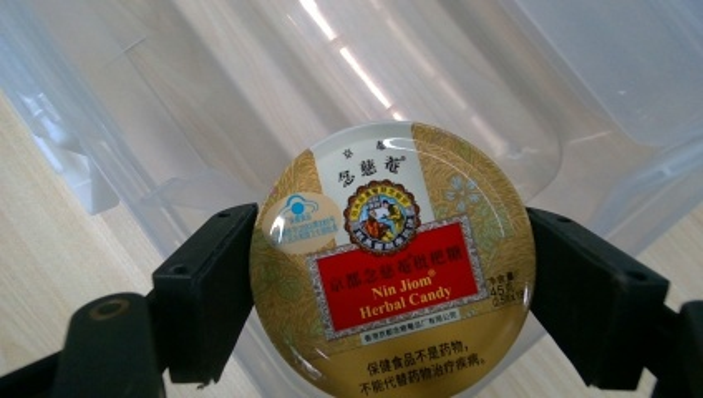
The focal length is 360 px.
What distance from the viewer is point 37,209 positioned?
0.656 feet

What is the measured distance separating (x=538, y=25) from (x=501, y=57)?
3.2 centimetres

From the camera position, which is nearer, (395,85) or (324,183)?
(324,183)

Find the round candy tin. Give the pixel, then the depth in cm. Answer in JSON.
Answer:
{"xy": [393, 259], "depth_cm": 7.6}

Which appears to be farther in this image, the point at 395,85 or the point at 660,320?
the point at 395,85

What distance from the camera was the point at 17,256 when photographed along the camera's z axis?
197 mm

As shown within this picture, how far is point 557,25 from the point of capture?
8.78 inches

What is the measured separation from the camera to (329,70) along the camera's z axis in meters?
0.21

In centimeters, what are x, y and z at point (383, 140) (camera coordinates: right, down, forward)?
(0.7, -1.2, 7.7)

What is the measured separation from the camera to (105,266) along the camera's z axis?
0.651 feet

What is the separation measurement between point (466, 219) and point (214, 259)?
0.05 metres

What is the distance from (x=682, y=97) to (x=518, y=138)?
10.9 cm

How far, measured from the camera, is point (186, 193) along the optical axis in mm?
204

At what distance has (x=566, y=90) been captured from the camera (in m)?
0.22

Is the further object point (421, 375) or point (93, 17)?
point (93, 17)

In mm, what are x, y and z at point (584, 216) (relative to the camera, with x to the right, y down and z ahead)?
(139, 11, 214)

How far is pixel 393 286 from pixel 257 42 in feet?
0.62

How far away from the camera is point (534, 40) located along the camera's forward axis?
221mm
